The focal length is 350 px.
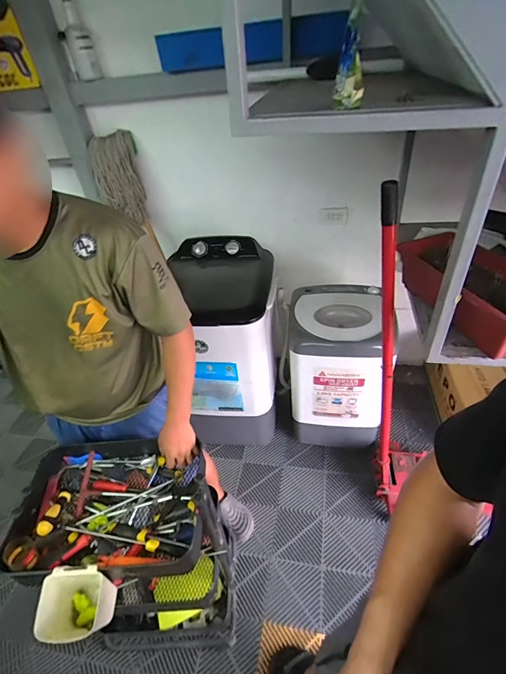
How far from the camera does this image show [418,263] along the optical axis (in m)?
1.023

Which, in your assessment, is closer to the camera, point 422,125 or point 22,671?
point 422,125

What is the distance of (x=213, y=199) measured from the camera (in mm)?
1665

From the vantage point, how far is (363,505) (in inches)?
58.18

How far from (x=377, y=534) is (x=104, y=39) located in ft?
7.217

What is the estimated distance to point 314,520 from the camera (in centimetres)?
146.3

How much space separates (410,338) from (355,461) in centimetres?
72.3

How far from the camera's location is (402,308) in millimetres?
1759

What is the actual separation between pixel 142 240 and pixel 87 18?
1.209m

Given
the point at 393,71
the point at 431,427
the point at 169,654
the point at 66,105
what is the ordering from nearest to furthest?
the point at 393,71 → the point at 169,654 → the point at 66,105 → the point at 431,427

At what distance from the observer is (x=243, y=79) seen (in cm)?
57.2

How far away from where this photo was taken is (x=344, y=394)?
1418 mm

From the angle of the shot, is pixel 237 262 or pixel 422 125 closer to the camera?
pixel 422 125

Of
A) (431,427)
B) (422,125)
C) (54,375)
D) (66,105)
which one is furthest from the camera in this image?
(431,427)

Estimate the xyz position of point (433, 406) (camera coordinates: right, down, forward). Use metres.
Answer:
(0.941, 0.361, 1.809)

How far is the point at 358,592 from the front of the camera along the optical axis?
4.140 ft

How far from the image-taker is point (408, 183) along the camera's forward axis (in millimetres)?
942

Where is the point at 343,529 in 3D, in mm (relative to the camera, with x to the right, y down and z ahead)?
(372, 791, 1421)

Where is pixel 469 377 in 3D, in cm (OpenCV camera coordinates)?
(93.8, 17.7, 150.4)

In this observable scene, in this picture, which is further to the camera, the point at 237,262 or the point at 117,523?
the point at 237,262

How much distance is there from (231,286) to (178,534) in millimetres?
987

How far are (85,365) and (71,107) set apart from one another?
47.56 inches

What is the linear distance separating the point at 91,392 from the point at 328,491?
1.158 meters
